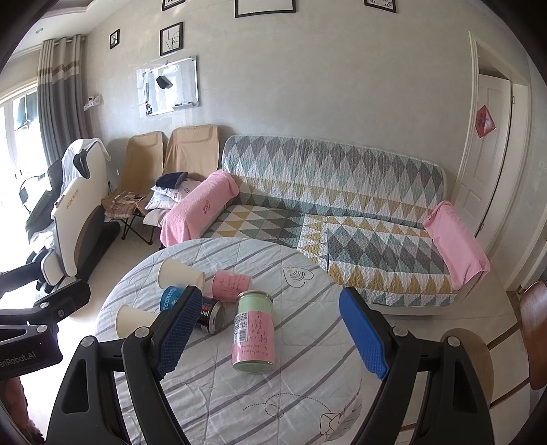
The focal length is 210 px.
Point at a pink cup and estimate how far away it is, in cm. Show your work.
Pixel: (228, 284)
Opposite edges: (227, 301), (233, 273)
Span in pixels = √((233 − 227)² + (301 − 273)²) = 29 px
True span ≈ 5.5 cm
Depth = focal length × true span ÷ span in pixels = 210 × 5.5 ÷ 29 = 39.8 cm
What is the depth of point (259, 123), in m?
1.367
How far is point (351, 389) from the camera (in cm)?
25.9
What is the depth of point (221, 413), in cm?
23.0
